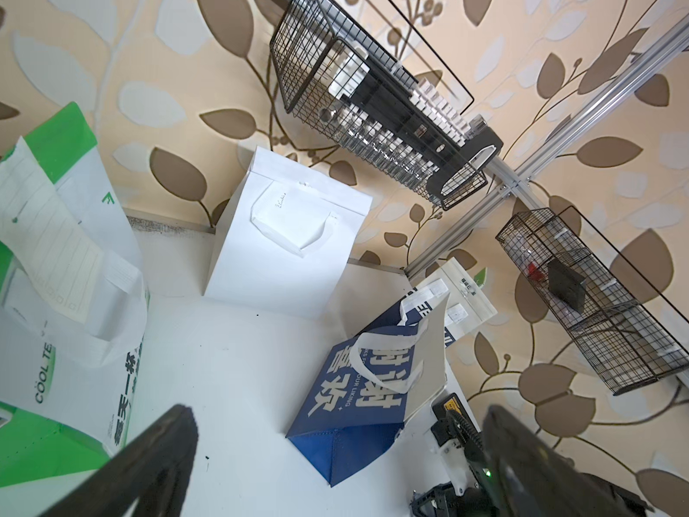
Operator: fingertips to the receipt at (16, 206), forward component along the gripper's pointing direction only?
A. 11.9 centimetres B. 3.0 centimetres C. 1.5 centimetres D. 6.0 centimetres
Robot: A
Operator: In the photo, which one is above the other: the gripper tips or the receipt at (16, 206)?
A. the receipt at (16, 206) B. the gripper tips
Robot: A
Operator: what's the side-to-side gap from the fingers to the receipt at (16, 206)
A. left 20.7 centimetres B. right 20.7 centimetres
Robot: A
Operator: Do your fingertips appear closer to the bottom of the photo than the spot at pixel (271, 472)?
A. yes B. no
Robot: B
